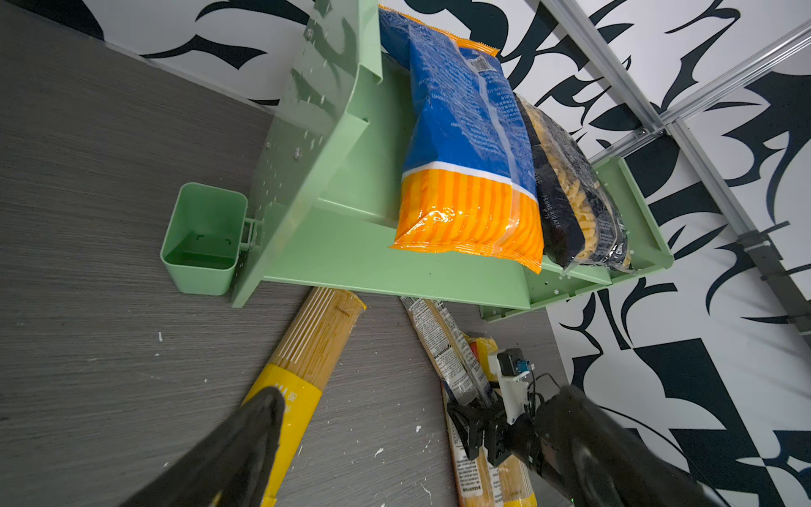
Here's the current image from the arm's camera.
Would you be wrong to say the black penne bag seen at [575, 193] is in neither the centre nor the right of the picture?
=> Yes.
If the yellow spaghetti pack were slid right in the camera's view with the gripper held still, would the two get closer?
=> Yes.
